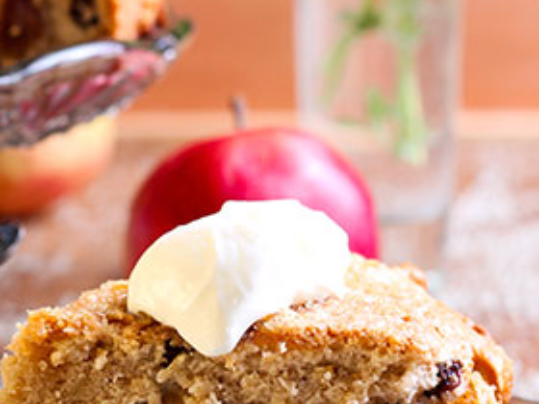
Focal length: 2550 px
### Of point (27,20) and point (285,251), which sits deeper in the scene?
point (27,20)

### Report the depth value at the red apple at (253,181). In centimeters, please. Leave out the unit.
74.6

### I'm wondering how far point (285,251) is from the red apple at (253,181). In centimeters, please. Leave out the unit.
19.6

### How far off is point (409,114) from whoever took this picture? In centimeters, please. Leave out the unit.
86.0

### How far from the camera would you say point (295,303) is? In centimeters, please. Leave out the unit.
55.6

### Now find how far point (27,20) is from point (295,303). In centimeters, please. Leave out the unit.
20.5

